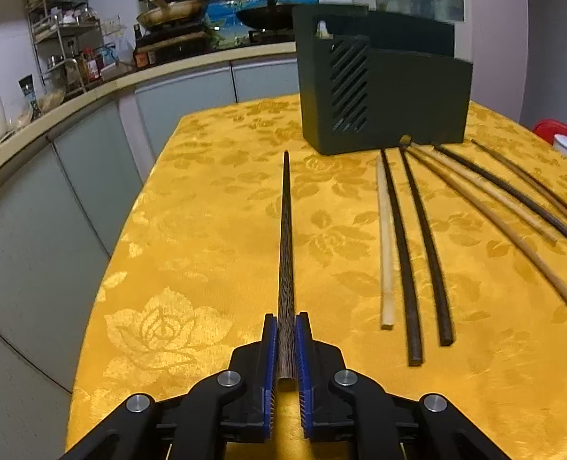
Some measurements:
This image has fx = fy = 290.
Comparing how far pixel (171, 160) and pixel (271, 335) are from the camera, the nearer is pixel (271, 335).
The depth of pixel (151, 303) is 16.2 cm.
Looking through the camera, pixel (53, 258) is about 49.8 cm away.
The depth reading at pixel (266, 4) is 92.8 cm.
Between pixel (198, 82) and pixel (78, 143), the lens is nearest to pixel (78, 143).
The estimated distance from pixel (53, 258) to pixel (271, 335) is 64.8 cm.
